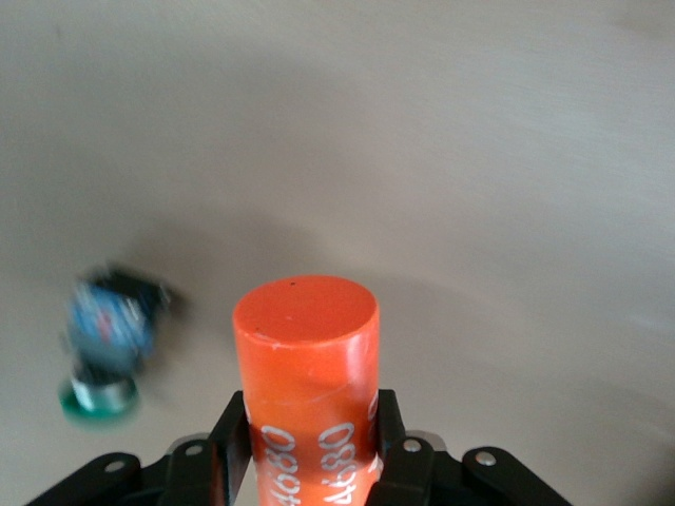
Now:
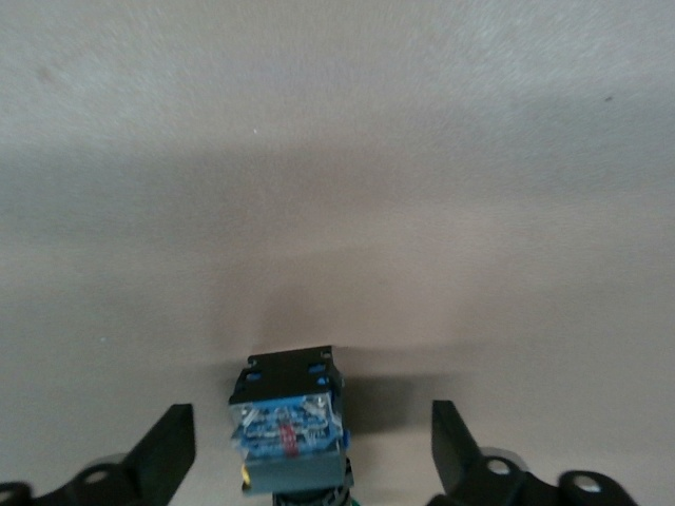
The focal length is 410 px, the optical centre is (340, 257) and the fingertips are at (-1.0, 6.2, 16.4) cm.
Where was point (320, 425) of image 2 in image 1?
[125, 323]
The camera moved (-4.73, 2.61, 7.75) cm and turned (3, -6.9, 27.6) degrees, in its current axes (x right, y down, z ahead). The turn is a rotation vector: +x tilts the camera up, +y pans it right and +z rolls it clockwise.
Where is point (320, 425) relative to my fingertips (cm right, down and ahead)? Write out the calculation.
Match in image 1: (125, 323)
Lens distortion: small
Corrected for the turn = (125, 323) rotated by (-3, 6.9, -27.6) degrees = (237, 419)
Disparity in x = 237 - 320 = -83 px
Pixels from centre = 237 - 340 = -103 px
Depth = (focal length × move right - pixels from centre × move ahead) / disparity = (410 × (-4.73) - (-103) × 7.75) / (-83) = (-1939.3 - (-798.25)) / (-83) = -1141.05 / (-83) = 13.7 cm
Right of the camera = (x - centre x) × depth / focal length = (320 - 340) × 13.7 / 410 = -0.7 cm
Down from the camera = (y - centre y) × depth / focal length = (425 - 257) × 13.7 / 410 = 5.6 cm
Offset = (right, down, depth) - fingertips = (-0.7, 5.6, 13.7) - (-1.0, 6.2, 16.4) = (0.3, -0.6, -2.7) cm
Would the fingertips close on that exact spot? maybe
